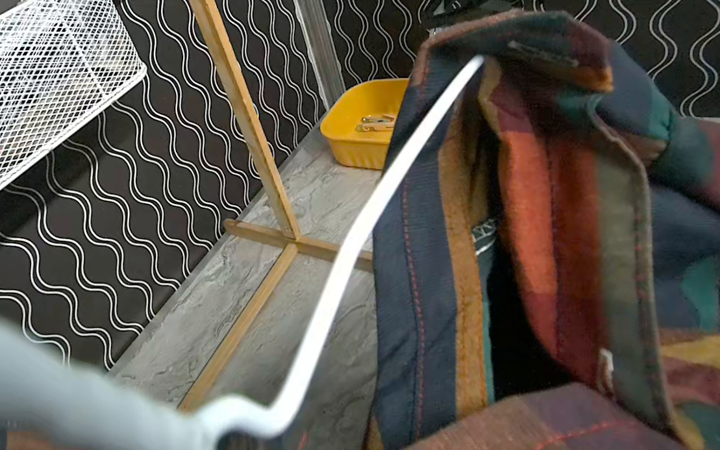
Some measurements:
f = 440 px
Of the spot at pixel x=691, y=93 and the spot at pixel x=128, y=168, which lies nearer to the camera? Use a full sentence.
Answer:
For the spot at pixel x=691, y=93 versus the spot at pixel x=128, y=168, closer to the camera is the spot at pixel x=128, y=168.
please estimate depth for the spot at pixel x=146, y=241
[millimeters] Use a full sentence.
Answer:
The distance from the camera to the spot at pixel x=146, y=241 is 573mm.
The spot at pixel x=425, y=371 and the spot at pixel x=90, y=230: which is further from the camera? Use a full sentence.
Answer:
Measured from the camera, the farther of the spot at pixel x=425, y=371 and the spot at pixel x=90, y=230 is the spot at pixel x=90, y=230.
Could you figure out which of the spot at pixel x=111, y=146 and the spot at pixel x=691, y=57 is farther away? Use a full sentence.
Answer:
Comparing how far the spot at pixel x=111, y=146 and the spot at pixel x=691, y=57 are from the camera, the farther is the spot at pixel x=691, y=57.
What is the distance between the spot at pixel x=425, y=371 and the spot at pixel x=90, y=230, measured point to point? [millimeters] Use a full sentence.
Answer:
The Euclidean distance from the spot at pixel x=425, y=371 to the spot at pixel x=90, y=230 measures 495mm.
